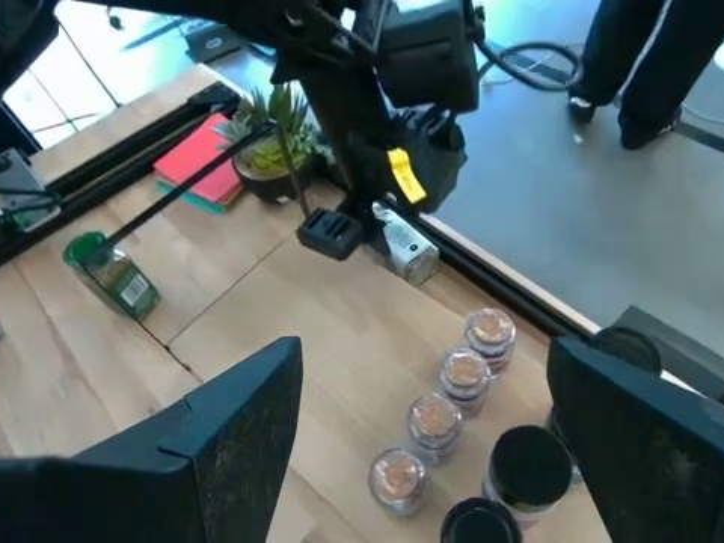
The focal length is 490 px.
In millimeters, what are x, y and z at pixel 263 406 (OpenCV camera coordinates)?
(-16, 22, 81)

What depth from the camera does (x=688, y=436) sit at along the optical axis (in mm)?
62

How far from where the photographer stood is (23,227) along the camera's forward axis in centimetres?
64.5

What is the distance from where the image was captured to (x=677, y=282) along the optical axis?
136.1cm

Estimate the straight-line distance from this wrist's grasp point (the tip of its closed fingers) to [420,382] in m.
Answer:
0.324

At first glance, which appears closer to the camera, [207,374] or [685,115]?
[207,374]

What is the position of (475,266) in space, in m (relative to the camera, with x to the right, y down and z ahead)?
(0.125, -0.006, 0.528)

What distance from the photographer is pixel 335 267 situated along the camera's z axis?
506mm

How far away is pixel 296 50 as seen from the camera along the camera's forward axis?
0.329m

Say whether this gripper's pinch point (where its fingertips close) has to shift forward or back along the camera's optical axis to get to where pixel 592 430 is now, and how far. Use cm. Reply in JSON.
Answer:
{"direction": "back", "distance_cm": 2.3}

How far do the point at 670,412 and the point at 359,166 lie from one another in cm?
36.0

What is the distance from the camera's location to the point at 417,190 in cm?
38.8

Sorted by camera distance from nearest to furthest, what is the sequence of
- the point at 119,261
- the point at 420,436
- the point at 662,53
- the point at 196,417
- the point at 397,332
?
the point at 196,417, the point at 420,436, the point at 397,332, the point at 119,261, the point at 662,53

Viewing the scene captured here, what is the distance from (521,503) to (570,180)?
1593 millimetres

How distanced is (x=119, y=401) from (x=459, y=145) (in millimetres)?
414

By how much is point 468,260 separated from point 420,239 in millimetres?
61

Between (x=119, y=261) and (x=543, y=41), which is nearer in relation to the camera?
(x=119, y=261)

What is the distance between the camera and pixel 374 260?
0.504m

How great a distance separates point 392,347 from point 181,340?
0.205 metres

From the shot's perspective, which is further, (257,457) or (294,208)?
(294,208)

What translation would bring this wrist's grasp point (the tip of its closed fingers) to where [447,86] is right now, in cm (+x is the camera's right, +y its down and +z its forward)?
(4.4, -14.8, 22.9)

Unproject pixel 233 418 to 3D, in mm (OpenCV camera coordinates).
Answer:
(-18, 21, 70)

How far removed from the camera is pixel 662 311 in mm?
1319

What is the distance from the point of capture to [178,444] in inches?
2.43

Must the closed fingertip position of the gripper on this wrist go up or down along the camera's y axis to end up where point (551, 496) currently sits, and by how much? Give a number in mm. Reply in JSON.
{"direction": "down", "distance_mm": 103}

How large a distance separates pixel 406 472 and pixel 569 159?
5.400 ft

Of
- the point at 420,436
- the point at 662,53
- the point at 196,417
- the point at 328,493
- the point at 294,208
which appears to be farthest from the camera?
the point at 662,53
